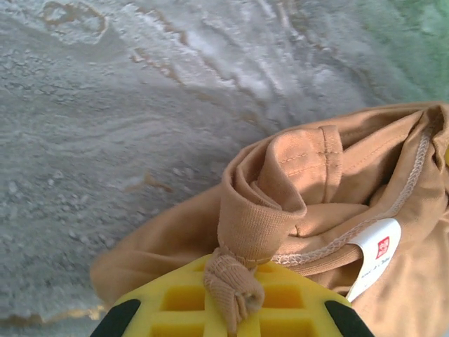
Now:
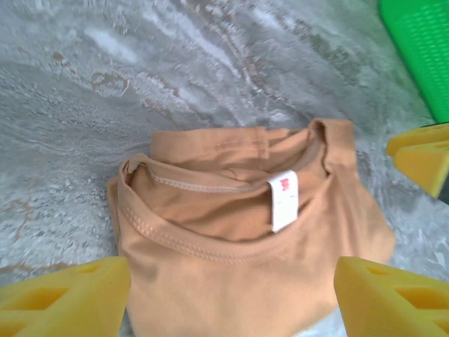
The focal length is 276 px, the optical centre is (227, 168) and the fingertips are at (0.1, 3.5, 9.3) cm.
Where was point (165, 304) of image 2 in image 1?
out of view
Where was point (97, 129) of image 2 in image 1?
[58, 98]
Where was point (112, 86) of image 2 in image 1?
[80, 27]
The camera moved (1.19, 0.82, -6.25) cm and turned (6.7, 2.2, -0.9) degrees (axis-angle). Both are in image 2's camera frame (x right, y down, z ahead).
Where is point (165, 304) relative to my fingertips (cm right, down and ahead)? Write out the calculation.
Match in image 1: out of view, so can't triangulate
Depth ≈ 14.7 cm
Right of the camera = (x − centre x) × depth ÷ focal length = (165 − 227) × 14.7 ÷ 276 = -3.3 cm
Down from the camera = (y − centre y) × depth ÷ focal length = (304 − 168) × 14.7 ÷ 276 = 7.2 cm
From the fingertips = (right, down, depth) − fingertips = (-3.3, 7.2, 14.7) − (0.1, 3.5, 9.3) = (-3.4, 3.7, 5.4) cm
Is that point where the fingertips would close? no
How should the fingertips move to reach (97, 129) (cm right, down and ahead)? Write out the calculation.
Match in image 1: (58, 98)
Lens distortion: small
Corrected for the turn = (58, 98) rotated by (-6.7, -2.2, 0.9) degrees = (48, 128)
Shift in x = 48 − 97 = -49 px
Pixels from centre = 48 − 227 = -179 px
Depth = (focal length × move right − pixels from centre × move ahead) ÷ shift = (276 × 1.19 − (-179) × (-6.25)) ÷ (-49) = (328.44 − 1118.75) ÷ (-49) = -790.31 ÷ (-49) = 16.1 cm
Right of the camera = (x − centre x) × depth ÷ focal length = (97 − 227) × 16.1 ÷ 276 = -7.6 cm
Down from the camera = (y − centre y) × depth ÷ focal length = (129 − 168) × 16.1 ÷ 276 = -2.3 cm
From the fingertips = (right, down, depth) − fingertips = (-7.6, -2.3, 16.1) − (0.1, 3.5, 9.3) = (-7.7, -5.8, 6.8) cm
Is that point where the fingertips would close? no
